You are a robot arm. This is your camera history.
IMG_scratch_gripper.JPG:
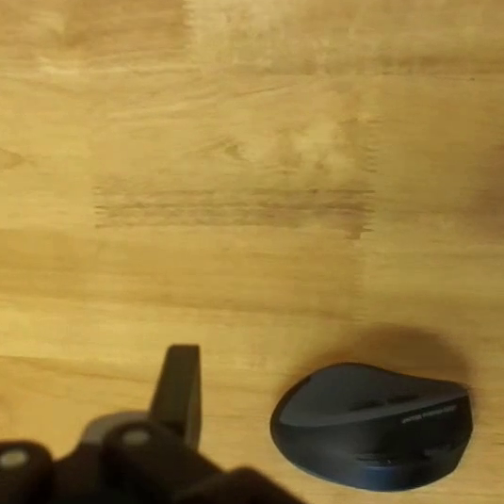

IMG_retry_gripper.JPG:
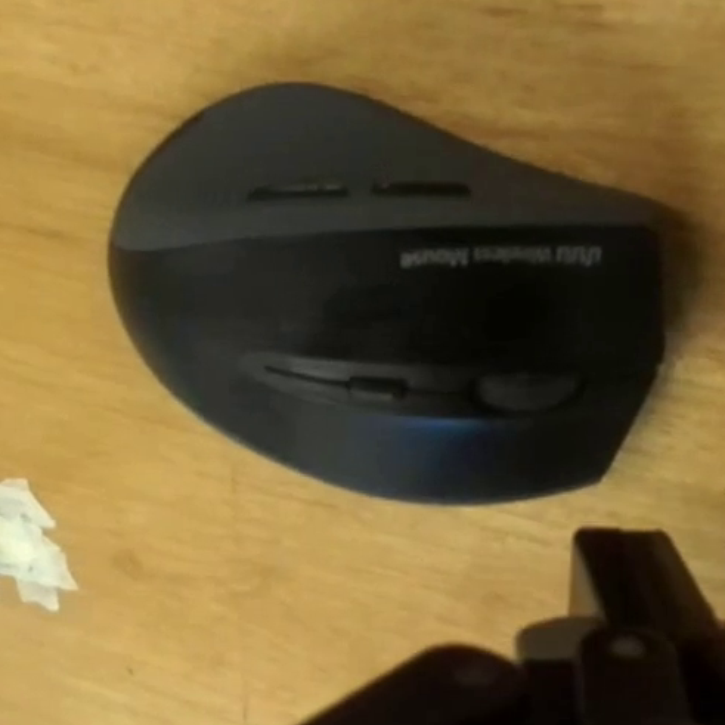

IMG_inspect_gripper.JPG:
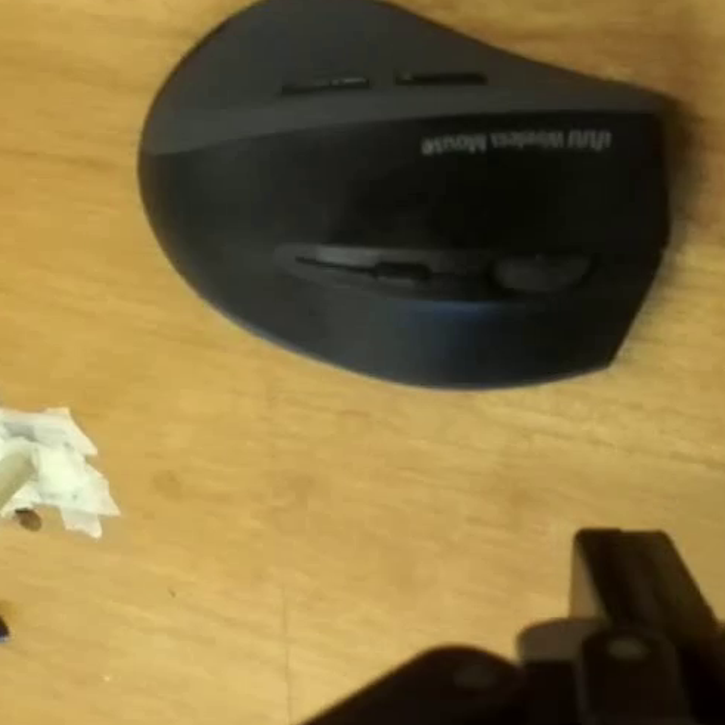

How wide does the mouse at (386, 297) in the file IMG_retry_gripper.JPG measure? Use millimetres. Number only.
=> 61
